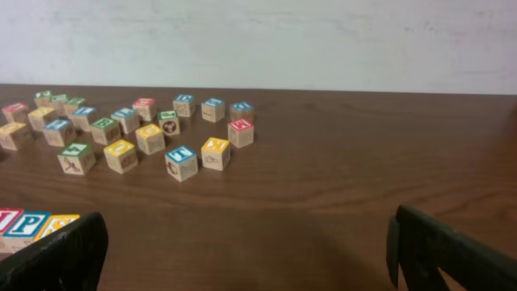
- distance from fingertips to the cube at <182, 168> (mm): 267
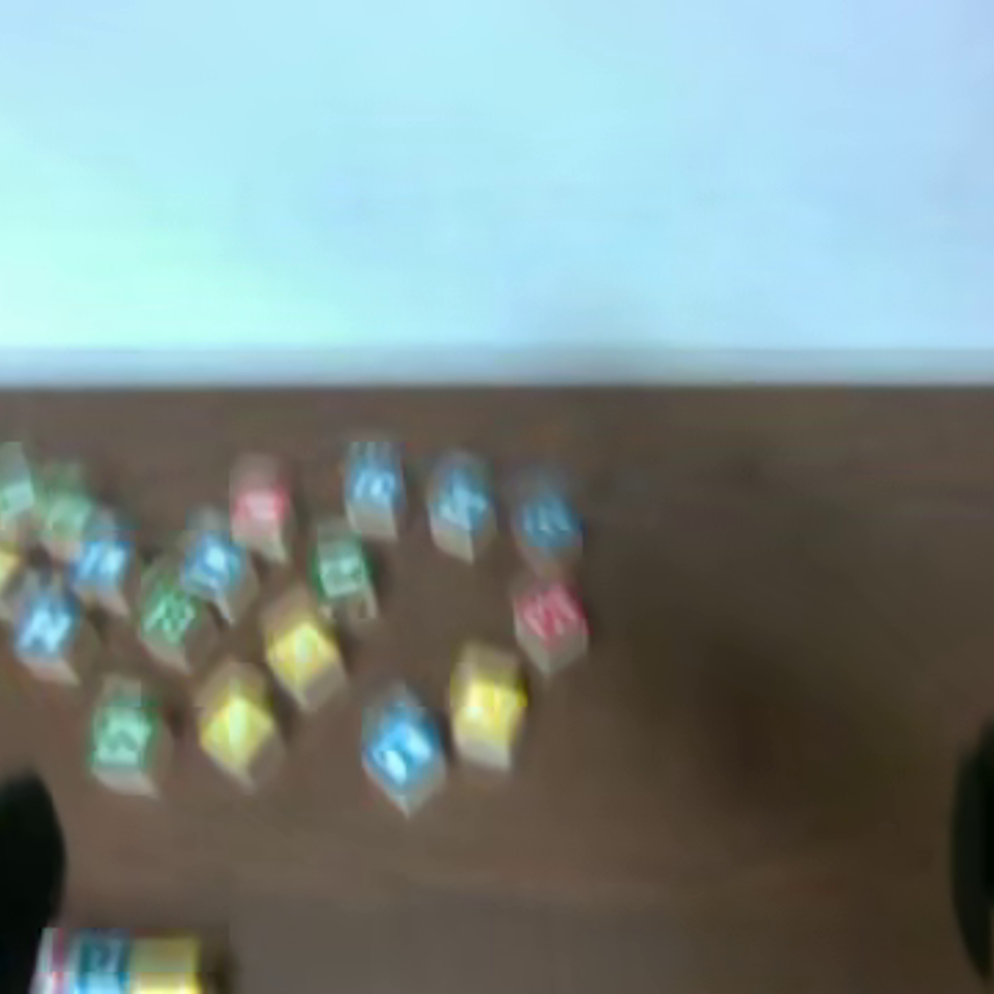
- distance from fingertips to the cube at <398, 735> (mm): 363
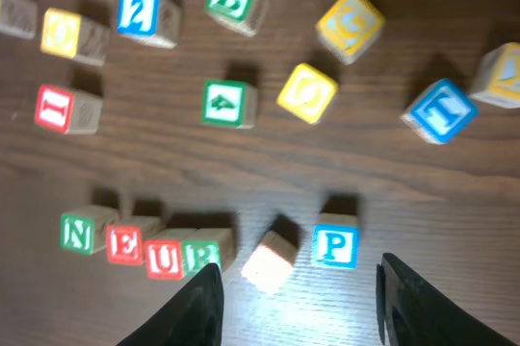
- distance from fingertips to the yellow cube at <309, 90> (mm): 142
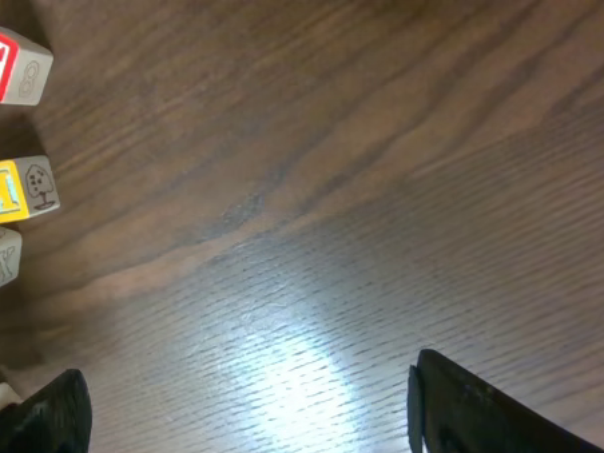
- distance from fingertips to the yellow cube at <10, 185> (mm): 179
